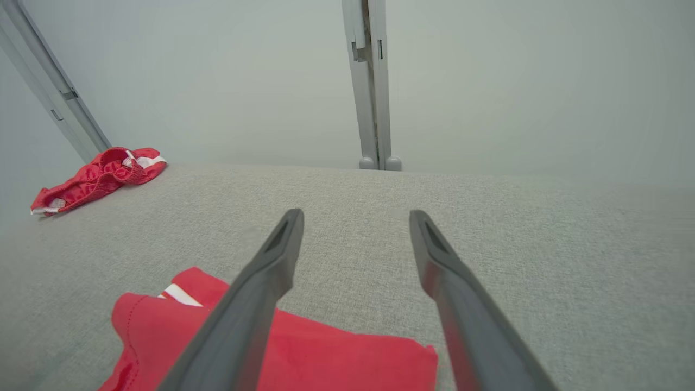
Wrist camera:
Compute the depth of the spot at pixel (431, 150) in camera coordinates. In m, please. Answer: About 0.640 m.
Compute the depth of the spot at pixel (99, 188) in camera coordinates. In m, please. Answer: About 0.429 m.
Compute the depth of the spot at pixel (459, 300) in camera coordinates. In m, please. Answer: About 0.068 m.
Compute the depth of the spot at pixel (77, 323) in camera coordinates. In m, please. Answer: About 0.232 m.
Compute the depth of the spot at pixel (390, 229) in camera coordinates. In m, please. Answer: About 0.270 m.
